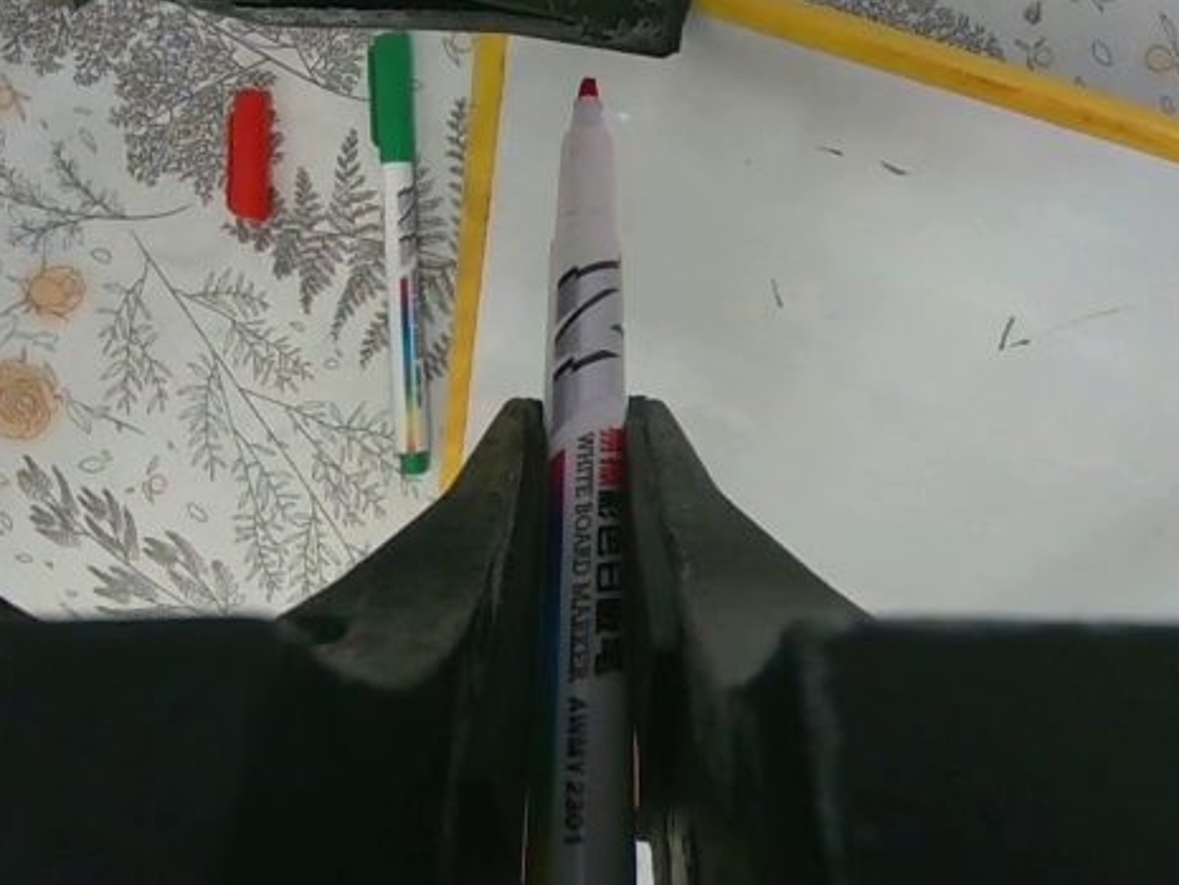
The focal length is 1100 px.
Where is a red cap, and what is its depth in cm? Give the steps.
Position in the image: (247, 183)
Edge pixels: (248, 90), (248, 216)
Apparent span = 216 − 90 = 126 px
Actual span ≈ 4.1 cm
Depth = focal length × actual span / apparent span = 1100 × 4.1 / 126 = 35.8 cm
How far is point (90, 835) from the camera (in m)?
0.030
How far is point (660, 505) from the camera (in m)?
0.103
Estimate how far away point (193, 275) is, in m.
0.364
